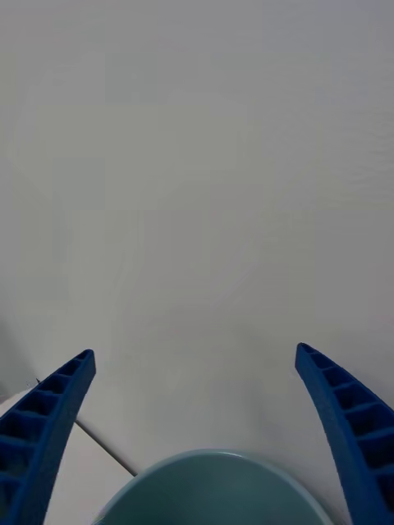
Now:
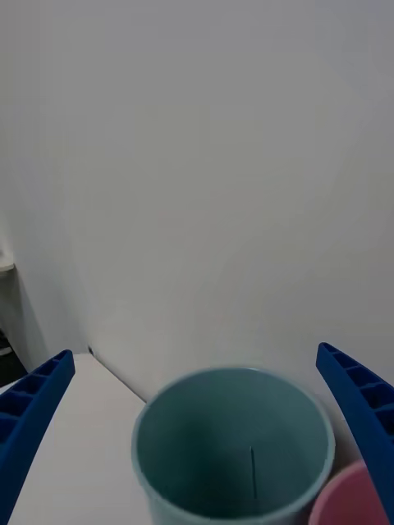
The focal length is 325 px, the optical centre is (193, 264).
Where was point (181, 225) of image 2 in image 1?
[114, 255]
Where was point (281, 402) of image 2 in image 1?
[270, 497]
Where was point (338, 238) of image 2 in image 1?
[347, 292]
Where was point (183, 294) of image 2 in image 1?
[129, 340]
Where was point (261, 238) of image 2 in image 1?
[224, 281]
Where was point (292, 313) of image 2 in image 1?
[278, 385]
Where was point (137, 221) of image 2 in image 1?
[60, 246]
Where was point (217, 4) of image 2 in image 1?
out of view
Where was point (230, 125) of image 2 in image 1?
[161, 112]
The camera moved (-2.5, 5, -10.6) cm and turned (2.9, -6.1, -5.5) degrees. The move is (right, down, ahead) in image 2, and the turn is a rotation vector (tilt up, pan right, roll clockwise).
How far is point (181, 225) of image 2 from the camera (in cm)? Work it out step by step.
Same point in image 1: (114, 255)
Lens distortion: small
Without the rotation = (114, 255) rotated by (-2.9, 6.1, 5.5) degrees = (150, 266)
Disparity in y = 266 - 225 = 41 px
Pixels from centre = 266 - 264 = 2 px
Depth = (focal length × move down - pixels from centre × move ahead) / disparity = (325 × 5 - 2 × (-10.6)) / 41 = (1625 - (-21.2)) / 41 = 1646.2 / 41 = 40.2 cm
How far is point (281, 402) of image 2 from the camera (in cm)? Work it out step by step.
Same point in image 1: (270, 497)
Lens distortion: too large to triangulate
Estimated depth ≈ 32.7 cm
